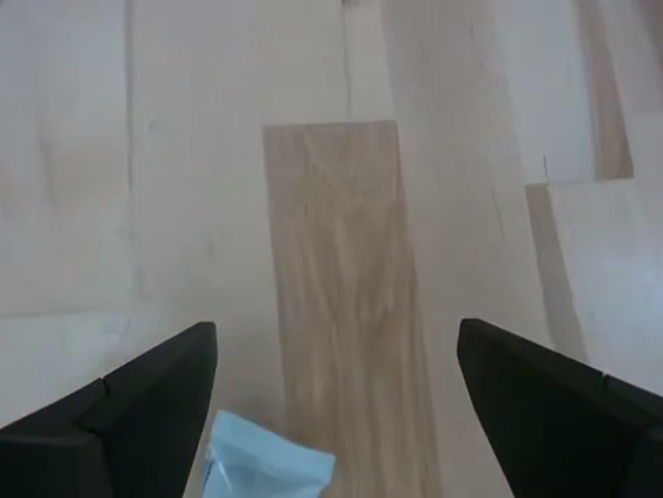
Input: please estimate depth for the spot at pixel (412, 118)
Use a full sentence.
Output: The picture puts the spot at pixel (412, 118) at a depth of 157 mm.
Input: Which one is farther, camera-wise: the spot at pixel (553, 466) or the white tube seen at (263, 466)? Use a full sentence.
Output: As for the spot at pixel (553, 466) and the white tube seen at (263, 466), the farther away is the white tube seen at (263, 466).
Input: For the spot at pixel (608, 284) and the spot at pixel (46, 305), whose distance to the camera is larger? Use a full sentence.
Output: Comparing the spot at pixel (608, 284) with the spot at pixel (46, 305), the object at greater depth is the spot at pixel (608, 284).
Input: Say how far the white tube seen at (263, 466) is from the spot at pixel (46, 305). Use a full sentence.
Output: From the white tube seen at (263, 466) to the spot at pixel (46, 305) it is 81 mm.
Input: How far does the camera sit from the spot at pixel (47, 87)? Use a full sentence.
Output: The depth of the spot at pixel (47, 87) is 139 mm.
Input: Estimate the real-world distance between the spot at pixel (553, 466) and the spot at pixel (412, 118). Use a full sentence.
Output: Going straight from the spot at pixel (553, 466) to the spot at pixel (412, 118) covers 116 mm.
